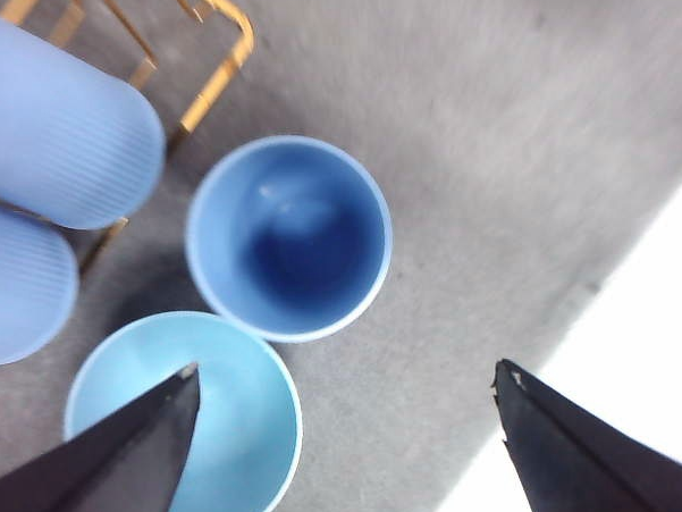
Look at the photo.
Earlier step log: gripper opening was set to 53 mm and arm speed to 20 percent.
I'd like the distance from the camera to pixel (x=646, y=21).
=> 12.3 inches
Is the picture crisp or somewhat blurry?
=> Somewhat blurry
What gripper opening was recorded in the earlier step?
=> 53 mm
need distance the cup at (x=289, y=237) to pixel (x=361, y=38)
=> 5.2 inches
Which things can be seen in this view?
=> Blue cups, gold wire rack, grey surface, gripper fingers
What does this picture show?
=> A robot gripper's dark fingers are seen above a grey surface with two upright blue cups, next to a gold wire rack holding more blue cups.
